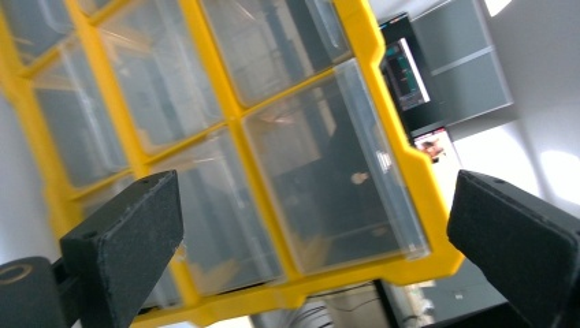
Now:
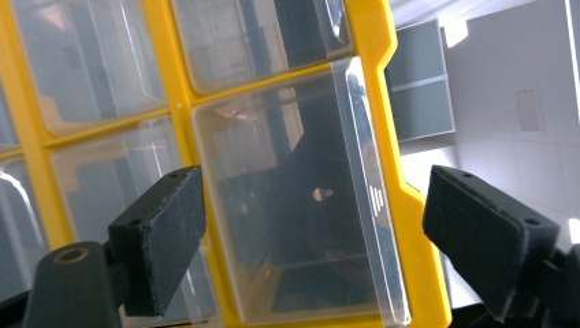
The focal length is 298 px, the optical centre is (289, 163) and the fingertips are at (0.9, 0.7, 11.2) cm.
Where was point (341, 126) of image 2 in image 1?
[349, 114]
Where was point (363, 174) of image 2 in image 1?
[370, 144]
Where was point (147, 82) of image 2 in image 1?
[206, 104]
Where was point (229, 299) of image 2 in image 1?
[291, 265]
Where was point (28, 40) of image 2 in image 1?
[123, 92]
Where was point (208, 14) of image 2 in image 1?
[240, 39]
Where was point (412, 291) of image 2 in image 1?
[428, 229]
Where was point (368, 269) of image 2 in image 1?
[388, 219]
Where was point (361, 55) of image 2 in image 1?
[357, 57]
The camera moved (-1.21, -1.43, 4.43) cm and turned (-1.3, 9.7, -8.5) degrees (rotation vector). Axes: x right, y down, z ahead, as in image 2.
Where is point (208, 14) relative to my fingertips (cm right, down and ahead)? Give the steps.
Match in image 1: (240, 39)
Lens distortion: small
Without the rotation = (240, 39) rotated by (1.3, -9.7, 8.5) degrees = (206, 16)
Parallax in x = 206 - 208 = -2 px, too small to triangulate
Depth by eye ~ 14.5 cm
Right of the camera = (x - centre x) * depth / focal length = (208 - 289) * 14.5 / 298 = -3.9 cm
Down from the camera = (y - centre y) * depth / focal length = (14 - 163) * 14.5 / 298 = -7.2 cm
Offset = (right, down, depth) - fingertips = (-3.9, -7.2, 14.5) - (0.9, 0.7, 11.2) = (-4.8, -7.9, 3.3) cm
Between the fingers? no
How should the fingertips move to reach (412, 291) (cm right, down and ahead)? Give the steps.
Match in image 1: (428, 229)
Lens distortion: small
Without the rotation = (428, 229) rotated by (1.3, -9.7, 8.5) degrees = (360, 233)
Parallax in y = 233 - 291 = -58 px
Pixels from centre = 233 - 163 = 70 px
Depth = (focal length * move down - pixels from centre * move ahead) / parallax = (298 * (-1.43) - 70 * 4.43) / (-58) = (-426.14 - 310.1) / (-58) = -736.24 / (-58) = 12.7 cm
Right of the camera = (x - centre x) * depth / focal length = (412 - 289) * 12.7 / 298 = 5.2 cm
Down from the camera = (y - centre y) * depth / focal length = (291 - 163) * 12.7 / 298 = 5.5 cm
Offset = (right, down, depth) - fingertips = (5.2, 5.5, 12.7) - (0.9, 0.7, 11.2) = (4.3, 4.8, 1.5) cm
Between the fingers? no
